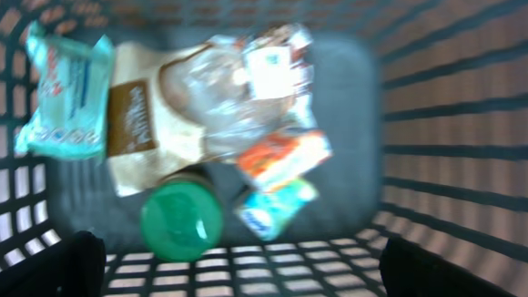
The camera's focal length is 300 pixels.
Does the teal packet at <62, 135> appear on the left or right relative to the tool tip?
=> left
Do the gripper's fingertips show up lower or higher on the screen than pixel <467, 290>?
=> Higher.
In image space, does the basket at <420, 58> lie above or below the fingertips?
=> Above.
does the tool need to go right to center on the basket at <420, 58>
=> Yes.
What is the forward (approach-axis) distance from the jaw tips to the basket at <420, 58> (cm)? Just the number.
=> 21
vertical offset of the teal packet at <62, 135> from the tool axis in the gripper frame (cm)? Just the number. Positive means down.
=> 3
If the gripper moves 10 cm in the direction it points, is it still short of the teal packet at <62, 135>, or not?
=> Yes.
